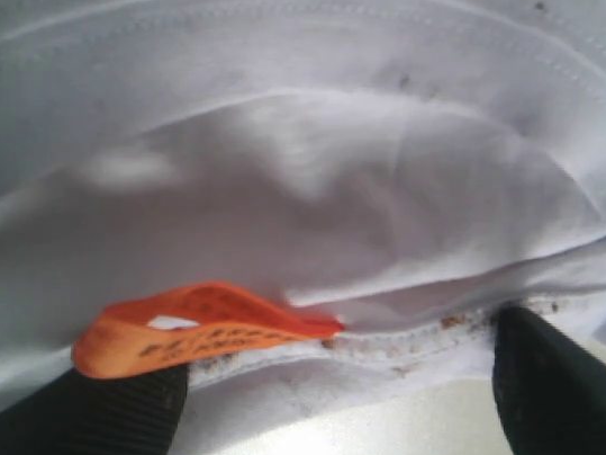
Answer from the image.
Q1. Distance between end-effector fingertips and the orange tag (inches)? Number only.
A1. 1.8

